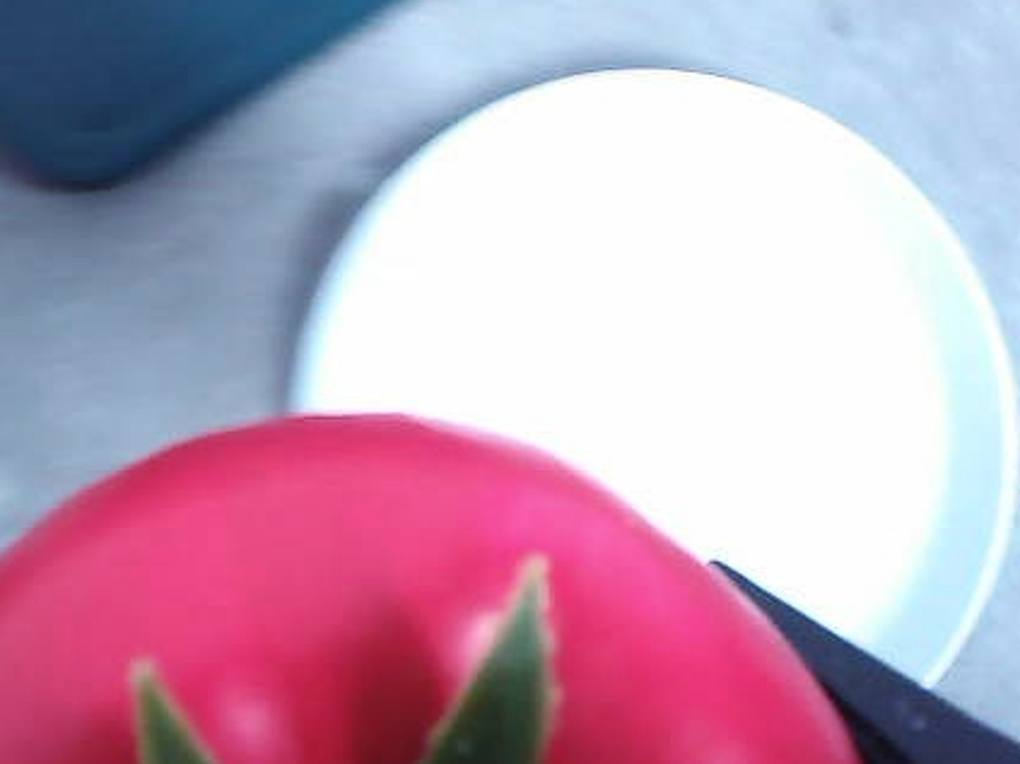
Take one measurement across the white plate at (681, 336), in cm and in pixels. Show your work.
Physical size ≈ 18.2 cm
Opposite edges: (387, 187), (1017, 461)
Size in pixels = sqrt((1017 - 387)^2 + (461 - 187)^2) = 687 px
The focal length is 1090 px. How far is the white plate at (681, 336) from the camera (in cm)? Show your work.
Depth = focal length * physical size / size in pixels = 1090 * 18.2 / 687 = 28.9 cm
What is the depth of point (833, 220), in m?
0.30
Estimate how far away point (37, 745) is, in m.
0.07
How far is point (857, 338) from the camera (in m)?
0.30
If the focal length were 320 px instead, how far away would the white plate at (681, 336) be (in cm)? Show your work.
Depth = focal length * physical size / size in pixels = 320 * 18.2 / 687 = 8.5 cm
